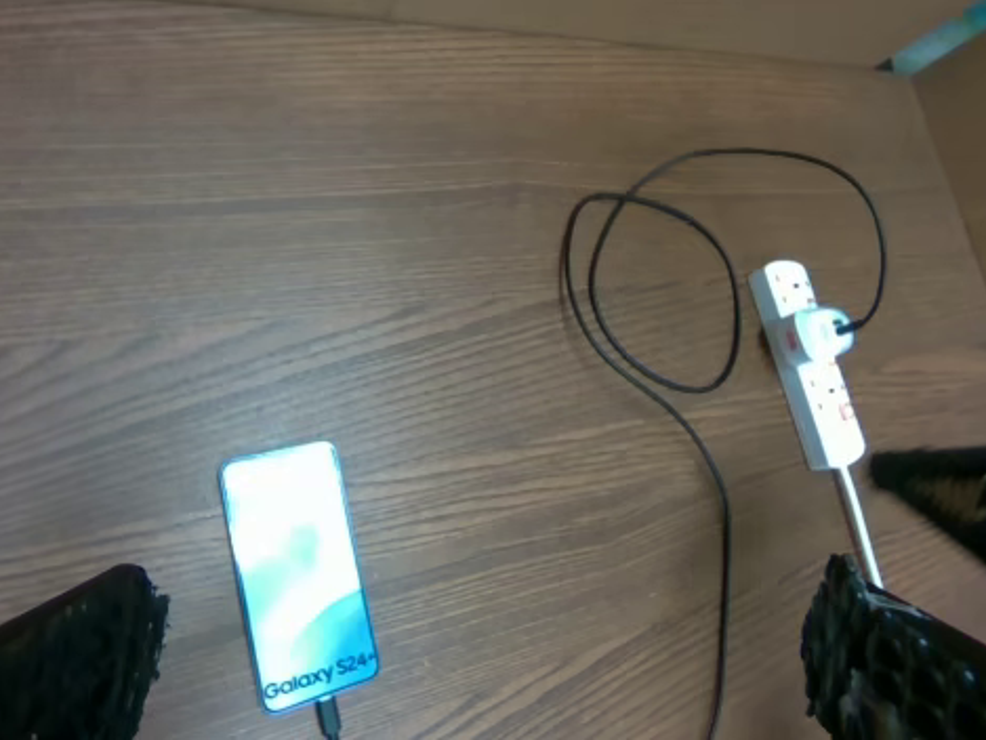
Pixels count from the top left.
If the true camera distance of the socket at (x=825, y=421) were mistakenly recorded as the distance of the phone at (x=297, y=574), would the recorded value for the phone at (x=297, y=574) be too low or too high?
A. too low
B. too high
B
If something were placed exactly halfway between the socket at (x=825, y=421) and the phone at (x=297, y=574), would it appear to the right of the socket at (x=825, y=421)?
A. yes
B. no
B
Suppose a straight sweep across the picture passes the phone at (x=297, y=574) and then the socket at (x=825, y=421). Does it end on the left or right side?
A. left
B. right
B
